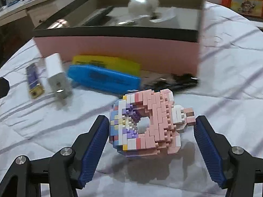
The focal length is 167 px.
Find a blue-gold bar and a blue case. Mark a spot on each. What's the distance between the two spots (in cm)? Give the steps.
Blue-gold bar: at (34, 78), depth ≈ 20.1 cm
Blue case: at (105, 79), depth ≈ 18.2 cm
Gap across the image ≈ 12.0 cm
Depth gap = 20.1 - 18.2 = 1.9 cm
Straight-line distance = √(gap across the image² + depth gap²) = √(12.0² + 1.9²) = 12.1 cm
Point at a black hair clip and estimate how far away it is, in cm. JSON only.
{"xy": [172, 82], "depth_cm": 18.0}
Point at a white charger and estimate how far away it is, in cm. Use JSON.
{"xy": [56, 75], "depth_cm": 16.8}
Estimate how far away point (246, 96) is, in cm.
15.2
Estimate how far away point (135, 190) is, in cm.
10.1
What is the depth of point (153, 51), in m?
0.178
